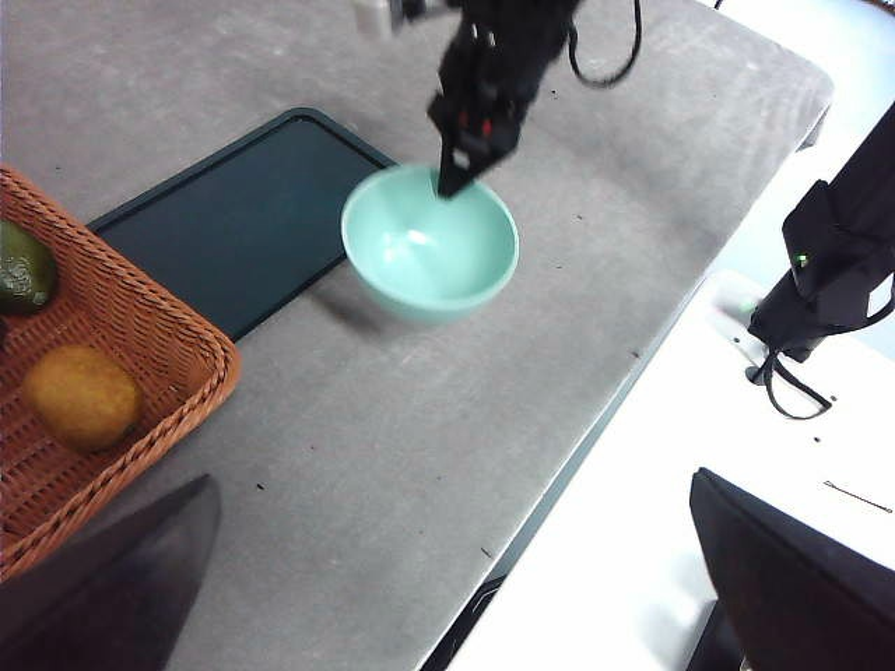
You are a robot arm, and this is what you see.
**Question:** Teleop check — nudging the hand 16 centimetres forward, would it still be short of the golden fruit at 81,397?
**Answer:** yep

**Question:** The gripper tips — how far from the green fruit at 24,267 in cm?
**Answer:** ~43.0 centimetres

**Question:** Which way is the golden fruit at 81,397, left or right of the gripper jaws?
**Answer:** left

